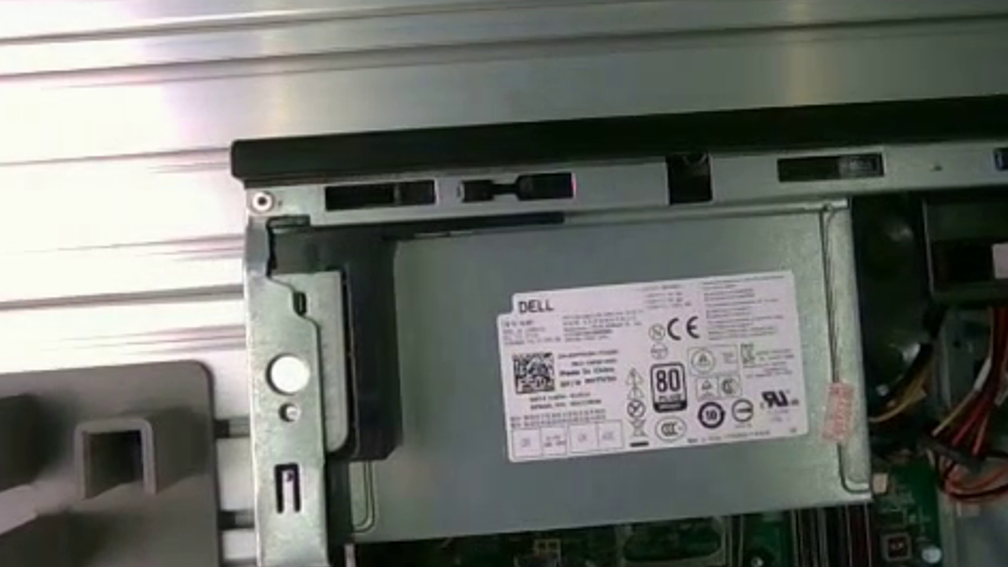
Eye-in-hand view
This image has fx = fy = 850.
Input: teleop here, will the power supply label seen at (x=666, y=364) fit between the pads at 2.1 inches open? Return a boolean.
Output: true
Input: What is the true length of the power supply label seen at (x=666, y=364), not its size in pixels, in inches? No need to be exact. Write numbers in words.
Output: three inches
